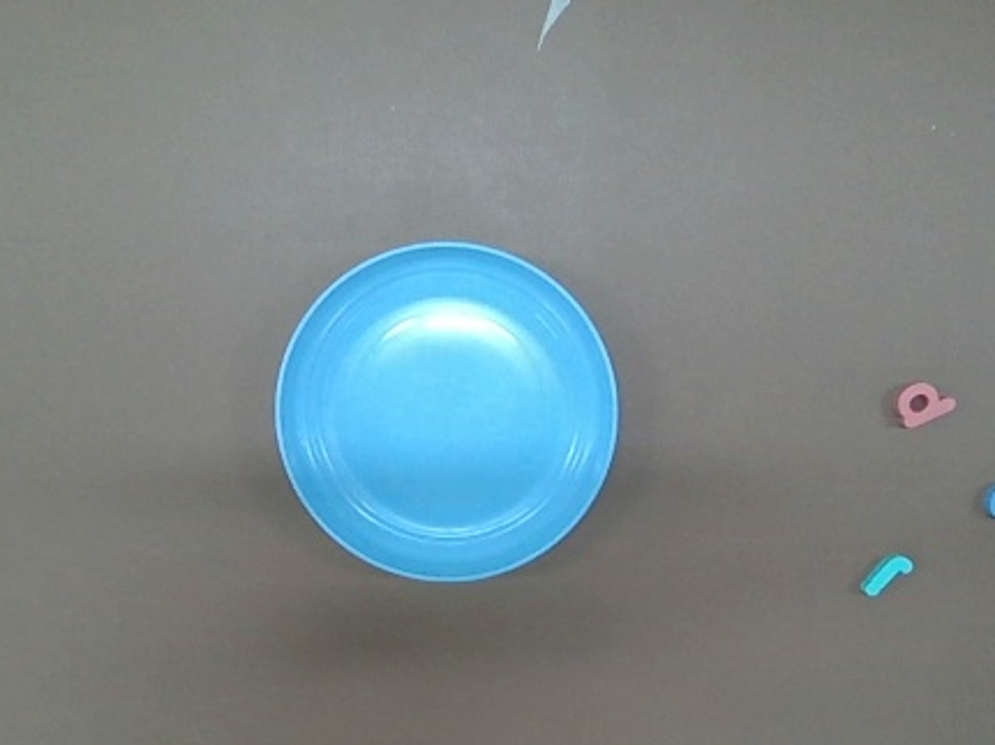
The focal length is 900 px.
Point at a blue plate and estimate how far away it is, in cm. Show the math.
Position in the image: (446, 397)
Endpoints: (278, 411), (617, 411)
Size in pixels = 617 - 278 = 339 px
True size: about 19.8 cm
Distance from the camera = focal length * true size / size in pixels = 900 * 19.8 / 339 = 52.6 cm
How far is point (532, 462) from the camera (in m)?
0.543
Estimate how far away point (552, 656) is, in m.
0.576
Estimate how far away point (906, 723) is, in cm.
58.6
